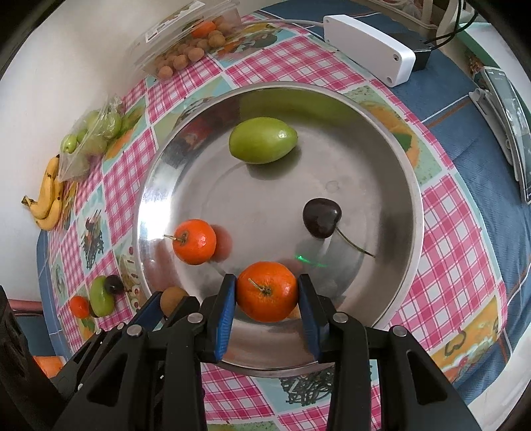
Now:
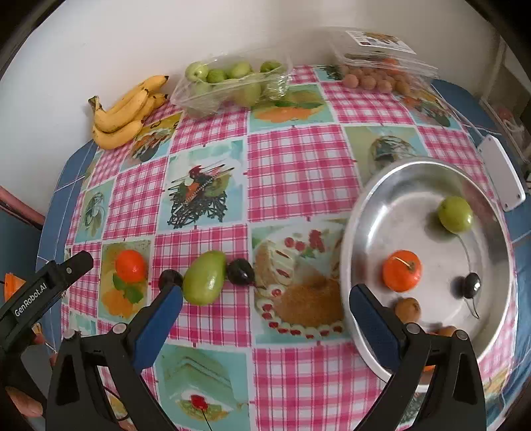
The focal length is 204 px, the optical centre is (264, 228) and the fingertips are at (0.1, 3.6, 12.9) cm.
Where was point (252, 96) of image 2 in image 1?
[96, 144]
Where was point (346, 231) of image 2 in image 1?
[134, 231]
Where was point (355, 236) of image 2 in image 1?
[142, 230]
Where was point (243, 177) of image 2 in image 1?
[105, 214]
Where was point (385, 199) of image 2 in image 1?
[175, 174]
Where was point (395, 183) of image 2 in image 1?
[179, 152]
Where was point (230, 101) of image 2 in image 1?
[91, 154]
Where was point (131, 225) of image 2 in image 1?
[75, 279]
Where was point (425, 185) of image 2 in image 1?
[225, 128]
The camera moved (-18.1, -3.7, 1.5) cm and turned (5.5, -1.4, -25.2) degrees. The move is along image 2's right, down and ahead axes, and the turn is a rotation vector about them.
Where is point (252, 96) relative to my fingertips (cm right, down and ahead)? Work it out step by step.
Same point in image 1: (96, 144)
Lens distortion: too large to triangulate
Depth ~ 24.4 cm
Right of the camera ~ -1.7 cm
Down from the camera ~ -18.6 cm
From the fingertips = (right, down, depth) - fingertips = (-1.7, -18.6, 24.4) - (0.1, 3.6, 12.9) = (-1.8, -22.2, 11.5) cm
Between the fingers? no
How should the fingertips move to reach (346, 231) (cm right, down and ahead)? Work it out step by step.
Same point in image 1: (134, 231)
Lens distortion: too large to triangulate
Depth ~ 15.7 cm
Right of the camera ~ 6.7 cm
Down from the camera ~ 0.3 cm
From the fingertips = (right, down, depth) - fingertips = (6.7, 0.3, 15.7) - (0.1, 3.6, 12.9) = (6.6, -3.3, 2.8) cm
Between the fingers? no
